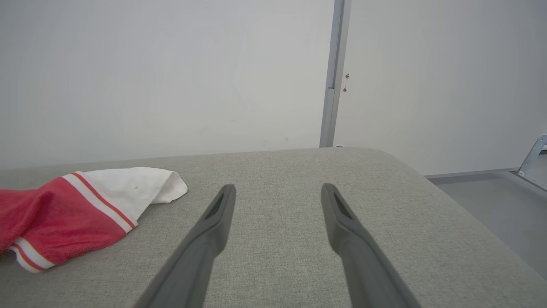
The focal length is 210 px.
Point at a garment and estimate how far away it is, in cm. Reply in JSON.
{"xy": [65, 218], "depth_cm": 19.7}
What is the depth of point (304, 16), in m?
0.48
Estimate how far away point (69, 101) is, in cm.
48.5
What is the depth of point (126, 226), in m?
0.23
